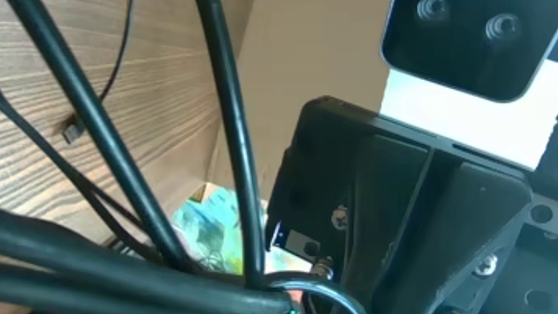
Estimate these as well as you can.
How far away from the viewer does point 136,116 sit? Answer in a sentence.
Answer:
Point 136,116 has a depth from the camera of 0.537 m.
Give me the range from the camera to point 413,3. Answer in a sentence.
Answer:
The camera's distance to point 413,3 comes out to 0.142 m.
How far into the scene is point 391,236, counting from the camera? Answer in a sentence.
Answer:
The distance between the lens and point 391,236 is 0.126 m.
Looking at this photo, is point 52,292 or point 411,133 farther from where the picture was taken? Answer in a sentence.
Answer:
Comparing point 411,133 and point 52,292, the more distant object is point 411,133.
Which object has the greater depth, point 293,189 or point 236,38? Answer in a sentence.
Answer:
Between point 293,189 and point 236,38, the more distant from the lens is point 236,38.
